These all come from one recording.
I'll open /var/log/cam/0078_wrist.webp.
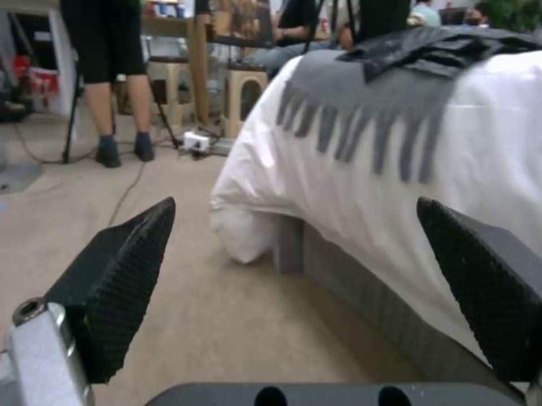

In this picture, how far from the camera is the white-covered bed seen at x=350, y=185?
22.9 inches
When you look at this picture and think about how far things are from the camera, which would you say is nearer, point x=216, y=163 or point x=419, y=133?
point x=419, y=133
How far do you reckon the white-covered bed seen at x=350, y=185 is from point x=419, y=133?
6.3 inches
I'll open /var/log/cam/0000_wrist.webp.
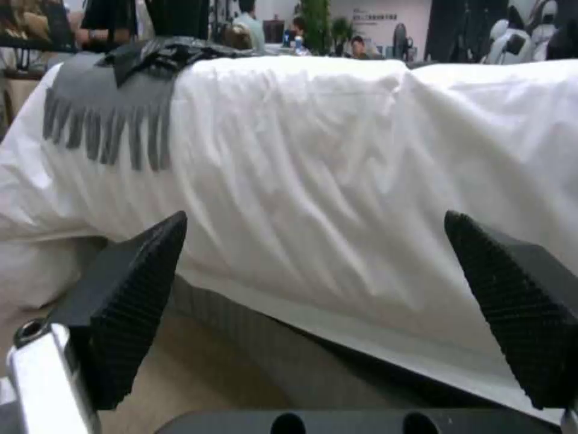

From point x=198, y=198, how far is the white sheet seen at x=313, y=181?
8.5 inches
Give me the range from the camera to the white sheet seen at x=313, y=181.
16.0 inches
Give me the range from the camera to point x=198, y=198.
19.9 inches
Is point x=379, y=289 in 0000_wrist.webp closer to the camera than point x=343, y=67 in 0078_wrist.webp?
yes
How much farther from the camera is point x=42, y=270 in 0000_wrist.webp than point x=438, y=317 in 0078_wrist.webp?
14.6 inches
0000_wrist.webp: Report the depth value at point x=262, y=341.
27.7 inches
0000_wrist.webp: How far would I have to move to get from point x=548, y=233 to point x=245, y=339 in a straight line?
24.7 inches
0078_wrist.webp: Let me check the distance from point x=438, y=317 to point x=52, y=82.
120.0 inches
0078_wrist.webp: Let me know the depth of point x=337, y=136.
23.6 inches
